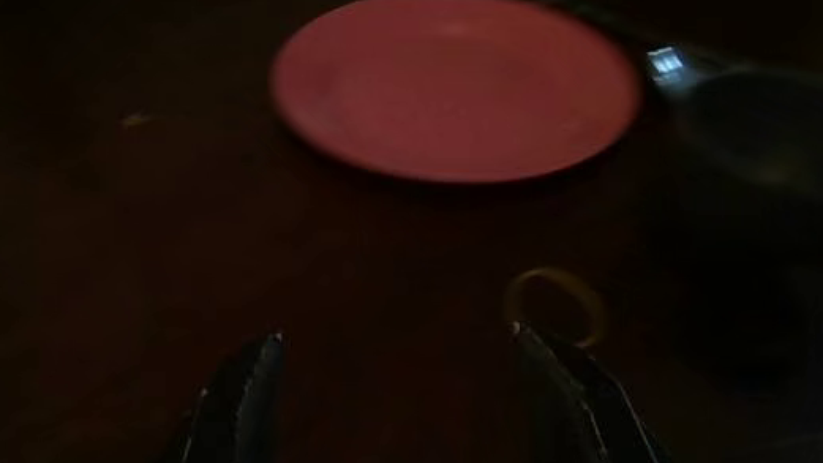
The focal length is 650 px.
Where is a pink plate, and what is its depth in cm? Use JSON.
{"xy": [457, 81], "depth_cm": 39.2}
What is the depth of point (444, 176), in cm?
31.6
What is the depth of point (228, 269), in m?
0.284
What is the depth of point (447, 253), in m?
0.293
